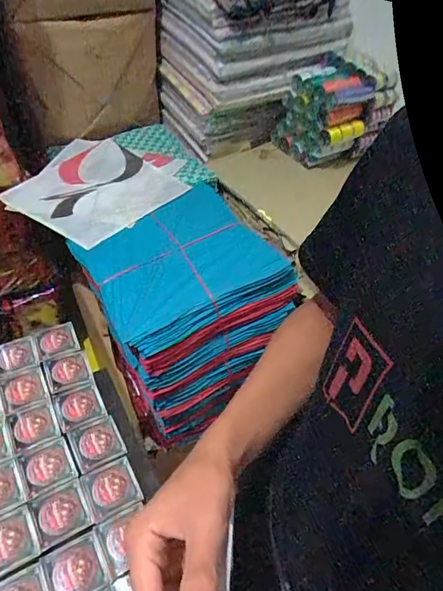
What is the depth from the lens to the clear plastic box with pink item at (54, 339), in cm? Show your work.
Edges: (36, 347), (76, 335)
Physical size across the view: about 6.4 cm
Size in pixels = sqrt((76 - 36)^2 + (347 - 335)^2) = 42 px
Focal length: about 430 px
Distance from the camera = focal length * physical size / size in pixels = 430 * 6.4 / 42 = 65.5 cm
